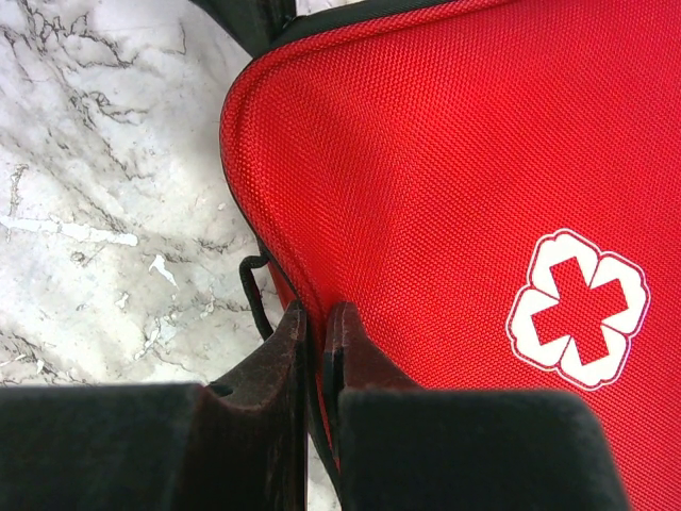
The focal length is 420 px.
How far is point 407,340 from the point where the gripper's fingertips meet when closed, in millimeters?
33

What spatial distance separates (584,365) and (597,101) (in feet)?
0.342

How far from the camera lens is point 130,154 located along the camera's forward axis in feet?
0.689

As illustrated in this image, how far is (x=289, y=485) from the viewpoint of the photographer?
0.070 meters

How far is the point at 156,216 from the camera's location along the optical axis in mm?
215

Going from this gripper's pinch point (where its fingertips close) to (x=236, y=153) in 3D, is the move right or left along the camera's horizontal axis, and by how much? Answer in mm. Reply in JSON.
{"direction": "left", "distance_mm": 24}

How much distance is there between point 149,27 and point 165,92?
0.106ft

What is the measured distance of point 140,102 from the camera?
20.9cm

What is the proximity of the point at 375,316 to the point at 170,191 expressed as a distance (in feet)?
0.433

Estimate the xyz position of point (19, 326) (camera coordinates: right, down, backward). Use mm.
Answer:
(-160, 34, -205)

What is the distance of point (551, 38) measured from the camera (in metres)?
0.151

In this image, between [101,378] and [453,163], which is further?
[101,378]

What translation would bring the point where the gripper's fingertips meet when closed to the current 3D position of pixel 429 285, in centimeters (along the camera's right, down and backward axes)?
(3.9, -0.8, -0.5)

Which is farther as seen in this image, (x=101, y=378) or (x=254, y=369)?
(x=101, y=378)

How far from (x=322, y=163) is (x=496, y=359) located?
0.325 feet

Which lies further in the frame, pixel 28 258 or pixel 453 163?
pixel 28 258

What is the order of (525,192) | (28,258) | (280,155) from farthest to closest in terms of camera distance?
(28,258) → (525,192) → (280,155)

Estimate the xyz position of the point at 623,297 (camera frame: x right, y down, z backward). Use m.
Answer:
(0.115, 0.016, -0.169)

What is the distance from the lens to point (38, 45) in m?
0.198

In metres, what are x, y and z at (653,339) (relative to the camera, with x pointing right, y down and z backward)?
(0.130, 0.034, -0.173)

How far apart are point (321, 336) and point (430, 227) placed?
5.7 centimetres

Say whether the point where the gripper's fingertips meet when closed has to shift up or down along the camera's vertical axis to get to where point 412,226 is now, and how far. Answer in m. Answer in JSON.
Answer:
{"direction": "up", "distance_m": 0.029}

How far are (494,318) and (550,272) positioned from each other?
0.096 ft

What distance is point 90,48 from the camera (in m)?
0.203

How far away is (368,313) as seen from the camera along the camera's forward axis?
0.149 metres

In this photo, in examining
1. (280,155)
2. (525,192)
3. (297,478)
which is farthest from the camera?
(525,192)

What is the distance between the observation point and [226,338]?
226 millimetres
